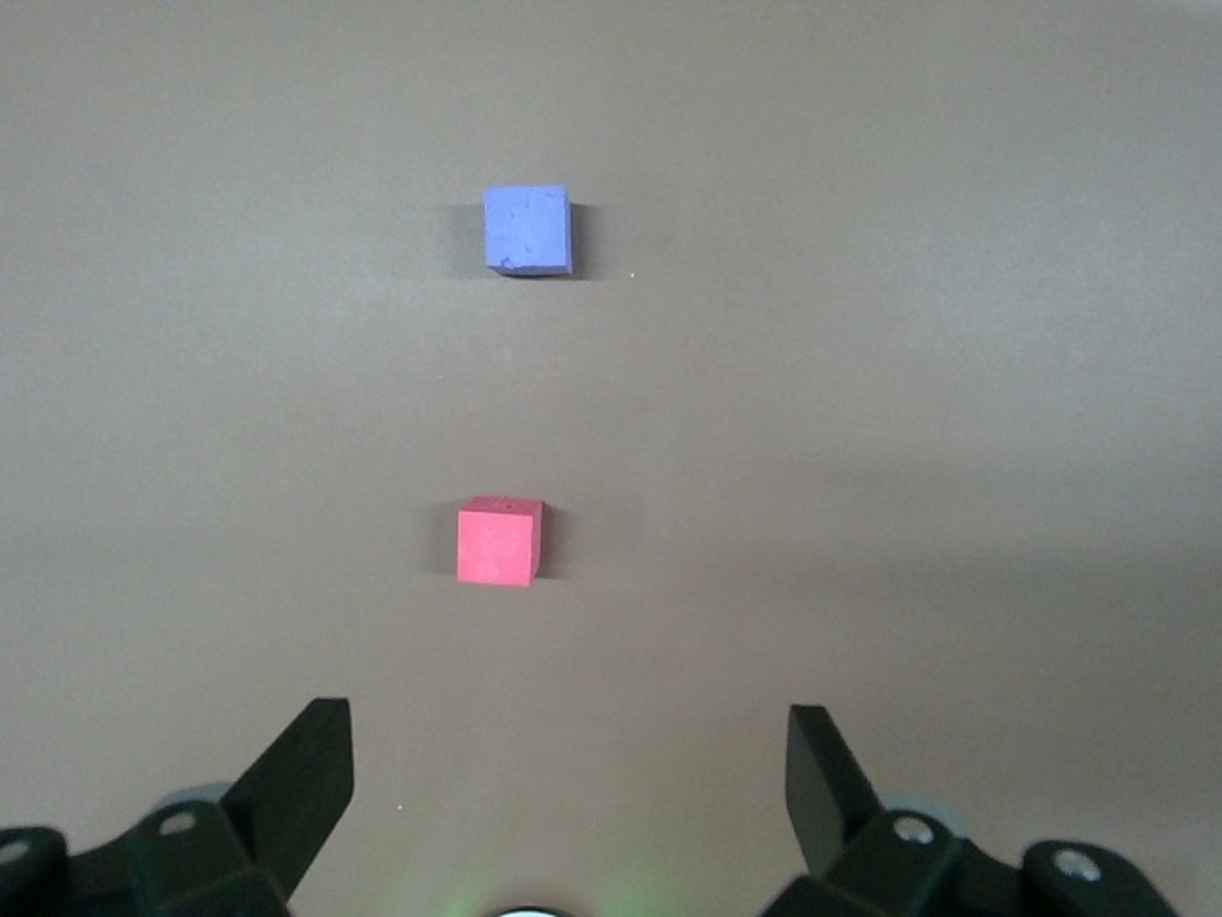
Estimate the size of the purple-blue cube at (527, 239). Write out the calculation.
True size ≈ 6.5 cm
Edge pixels: (527, 186), (527, 274)
Apparent size = 274 - 186 = 88 px
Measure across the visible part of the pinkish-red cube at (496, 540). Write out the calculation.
True size ≈ 6.7 cm
Edge pixels: (457, 538), (541, 544)
Apparent size = √((541 - 457)² + (544 - 538)²) = 84 px
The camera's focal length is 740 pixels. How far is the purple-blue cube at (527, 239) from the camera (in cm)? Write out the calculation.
Distance = focal length · true size / apparent size = 740 · 6.5 / 88 = 54.7 cm
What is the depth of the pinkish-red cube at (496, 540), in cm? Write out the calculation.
Distance = focal length · true size / apparent size = 740 · 6.7 / 84 = 59.0 cm
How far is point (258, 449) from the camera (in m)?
0.644
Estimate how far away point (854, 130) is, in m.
0.594
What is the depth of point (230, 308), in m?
0.626
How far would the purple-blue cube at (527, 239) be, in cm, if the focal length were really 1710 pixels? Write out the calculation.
Distance = focal length · true size / apparent size = 1710 · 6.5 / 88 = 126.3 cm
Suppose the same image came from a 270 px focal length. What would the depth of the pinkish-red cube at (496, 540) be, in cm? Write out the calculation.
Distance = focal length · true size / apparent size = 270 · 6.7 / 84 = 21.5 cm
